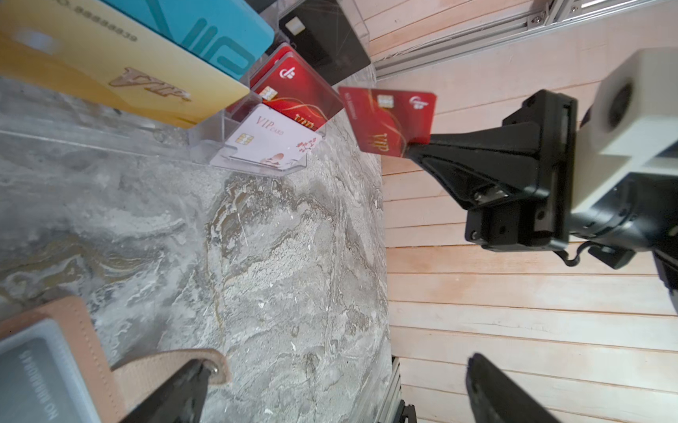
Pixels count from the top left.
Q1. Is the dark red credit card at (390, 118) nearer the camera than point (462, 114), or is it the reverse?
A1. dark red credit card at (390, 118)

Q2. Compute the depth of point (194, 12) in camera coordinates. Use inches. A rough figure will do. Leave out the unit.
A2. 4

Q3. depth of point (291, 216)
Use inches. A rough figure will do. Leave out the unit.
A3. 11

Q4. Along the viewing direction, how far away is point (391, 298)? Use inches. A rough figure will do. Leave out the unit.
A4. 29

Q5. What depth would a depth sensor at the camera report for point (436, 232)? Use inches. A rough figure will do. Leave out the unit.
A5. 27

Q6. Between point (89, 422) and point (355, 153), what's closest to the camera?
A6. point (89, 422)

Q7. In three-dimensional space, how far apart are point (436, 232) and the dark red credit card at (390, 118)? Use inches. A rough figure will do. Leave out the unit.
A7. 23

